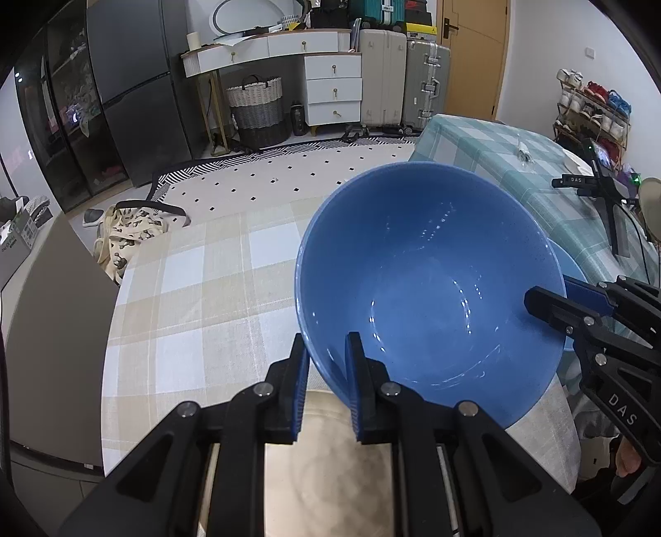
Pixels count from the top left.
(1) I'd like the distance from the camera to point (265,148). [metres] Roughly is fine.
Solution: 1.42 m
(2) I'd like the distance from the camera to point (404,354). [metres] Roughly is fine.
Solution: 0.17 m
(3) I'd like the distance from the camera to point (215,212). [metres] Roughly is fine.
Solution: 1.01 m
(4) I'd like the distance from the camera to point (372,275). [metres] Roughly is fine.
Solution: 0.19 m
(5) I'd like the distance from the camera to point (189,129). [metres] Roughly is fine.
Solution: 1.20 m
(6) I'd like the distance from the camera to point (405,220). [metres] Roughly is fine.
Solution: 0.18 m
